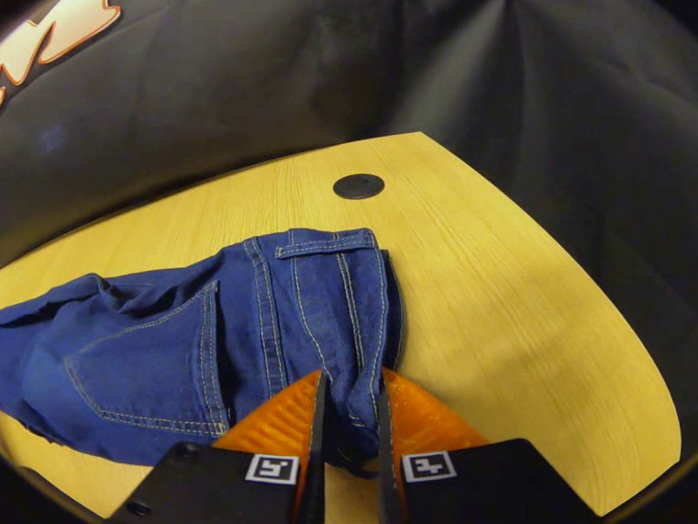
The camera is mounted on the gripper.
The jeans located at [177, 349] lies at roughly 14.6 centimeters from the camera.
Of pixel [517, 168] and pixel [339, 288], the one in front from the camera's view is pixel [339, 288].
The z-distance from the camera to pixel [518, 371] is 13.5 centimeters.
